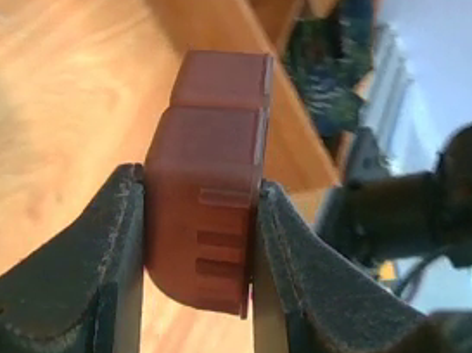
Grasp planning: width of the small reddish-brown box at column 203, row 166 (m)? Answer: The small reddish-brown box at column 203, row 166: about 0.021 m.
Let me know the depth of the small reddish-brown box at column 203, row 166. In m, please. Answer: It's roughly 0.128 m from the lens.
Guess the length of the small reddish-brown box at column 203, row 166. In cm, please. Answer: Roughly 5.9 cm at its longest.
